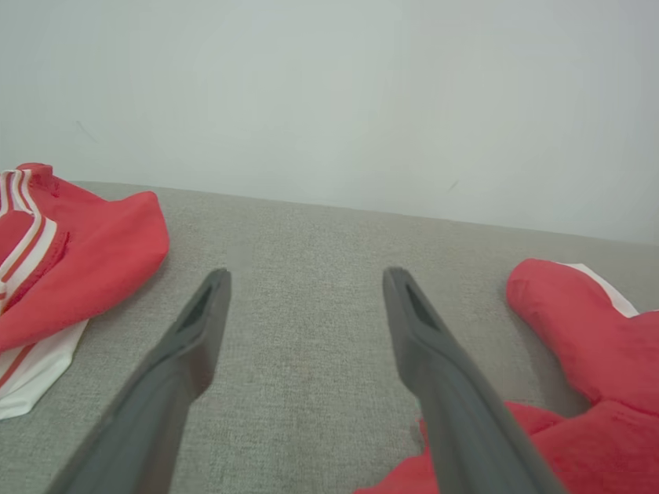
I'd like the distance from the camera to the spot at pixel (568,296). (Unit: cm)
I'd say 29.4cm.
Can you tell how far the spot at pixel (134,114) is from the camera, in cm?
I'd say 54.3cm.
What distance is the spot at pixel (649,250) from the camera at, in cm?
I'd estimate 49.5cm.
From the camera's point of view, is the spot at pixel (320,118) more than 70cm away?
nope
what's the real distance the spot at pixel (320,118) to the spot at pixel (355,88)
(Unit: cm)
Roughly 6.5cm in a straight line.
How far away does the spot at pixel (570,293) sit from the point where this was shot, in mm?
The spot at pixel (570,293) sits about 298mm away.
